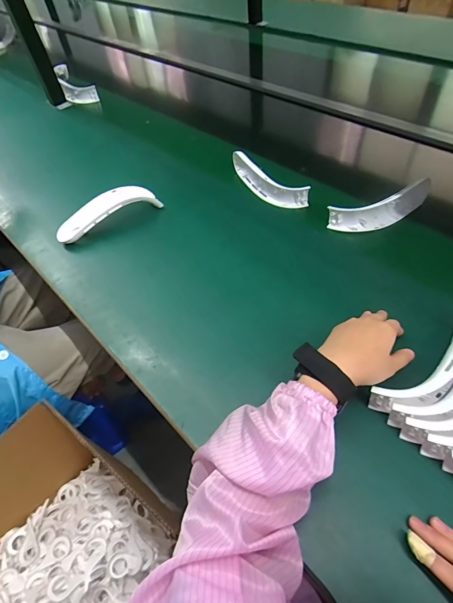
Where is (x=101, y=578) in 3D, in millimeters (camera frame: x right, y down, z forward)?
(-254, 564, 695)

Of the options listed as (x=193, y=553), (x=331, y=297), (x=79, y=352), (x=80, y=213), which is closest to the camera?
(x=193, y=553)

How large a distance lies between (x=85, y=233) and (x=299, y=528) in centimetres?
56.9

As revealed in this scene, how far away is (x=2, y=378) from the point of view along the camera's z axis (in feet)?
2.289

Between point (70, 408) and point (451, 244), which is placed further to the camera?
point (70, 408)

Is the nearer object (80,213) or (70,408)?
(80,213)

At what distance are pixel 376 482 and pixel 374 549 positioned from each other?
0.058 meters

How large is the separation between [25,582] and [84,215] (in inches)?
29.34

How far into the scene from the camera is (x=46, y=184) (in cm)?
81.5

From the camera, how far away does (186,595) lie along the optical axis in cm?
24.8

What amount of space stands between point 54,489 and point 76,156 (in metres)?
0.830

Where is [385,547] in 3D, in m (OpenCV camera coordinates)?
(0.151, 0.234, 0.325)

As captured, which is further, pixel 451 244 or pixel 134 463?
pixel 134 463

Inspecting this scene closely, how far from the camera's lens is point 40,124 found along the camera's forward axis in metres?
1.017

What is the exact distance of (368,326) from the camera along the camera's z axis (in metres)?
0.386

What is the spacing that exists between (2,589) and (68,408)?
14.03 inches

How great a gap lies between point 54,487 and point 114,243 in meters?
0.620

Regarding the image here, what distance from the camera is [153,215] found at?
0.692 m

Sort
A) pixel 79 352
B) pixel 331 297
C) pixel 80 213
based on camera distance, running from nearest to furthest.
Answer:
pixel 331 297 < pixel 80 213 < pixel 79 352

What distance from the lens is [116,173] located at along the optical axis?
0.802 metres

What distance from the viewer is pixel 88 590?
27.04 inches

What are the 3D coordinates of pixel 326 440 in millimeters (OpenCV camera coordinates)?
(93, 129, 318)

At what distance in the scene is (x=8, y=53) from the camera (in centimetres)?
156.5
